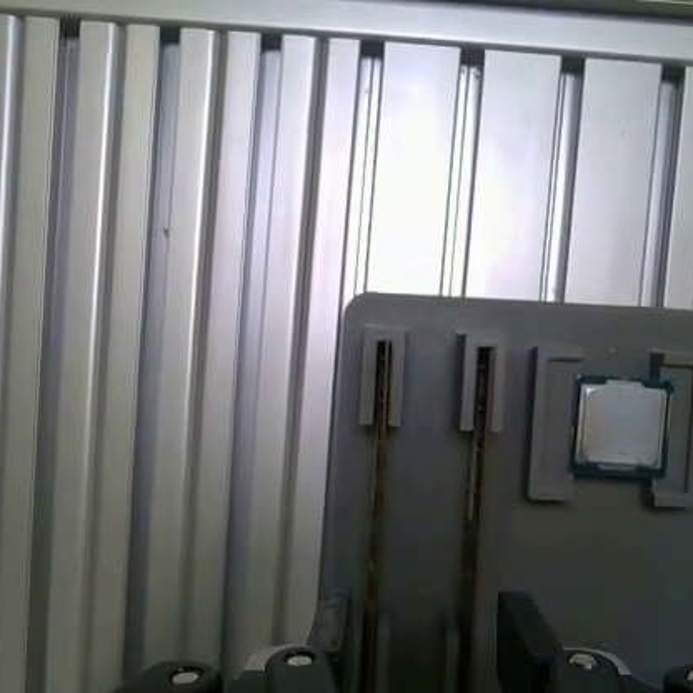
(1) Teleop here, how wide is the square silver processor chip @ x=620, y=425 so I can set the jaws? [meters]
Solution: roughly 0.033 meters
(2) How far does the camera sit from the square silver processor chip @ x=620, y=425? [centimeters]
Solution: roughly 24.1 centimeters
